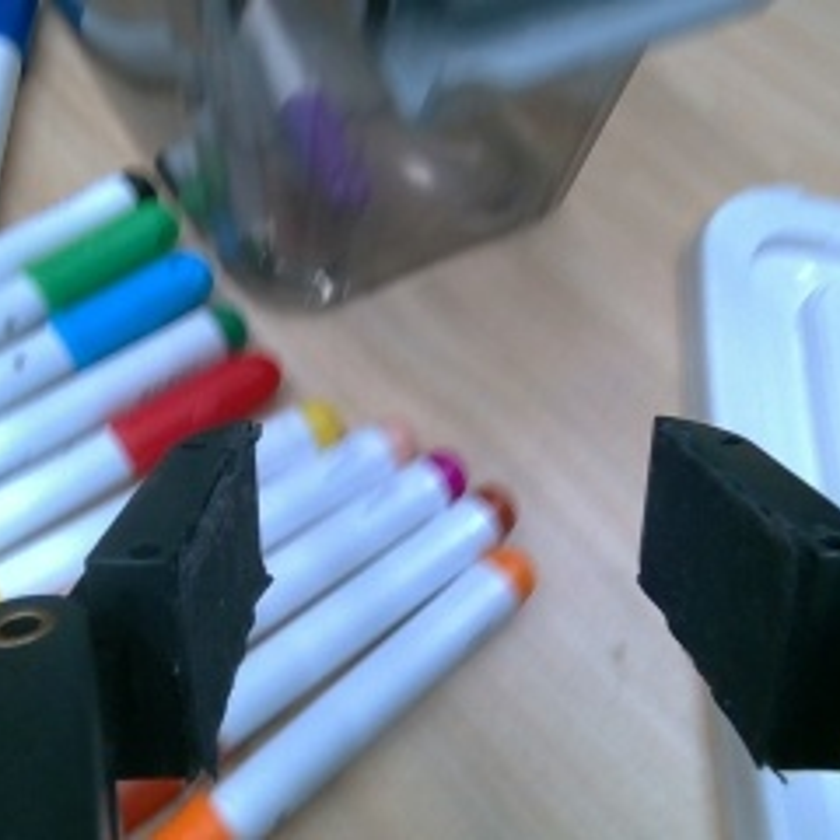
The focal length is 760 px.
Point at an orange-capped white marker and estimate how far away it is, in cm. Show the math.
Pixel: (281, 768)
Edges: (331, 686), (374, 737)
Size in the image = sqrt((374 - 331)^2 + (737 - 686)^2) = 67 px
Actual size: about 1.5 cm
Depth = focal length * actual size / size in the image = 760 * 1.5 / 67 = 17.0 cm
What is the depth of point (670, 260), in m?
0.256
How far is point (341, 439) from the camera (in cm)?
19.9
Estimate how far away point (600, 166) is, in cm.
27.5
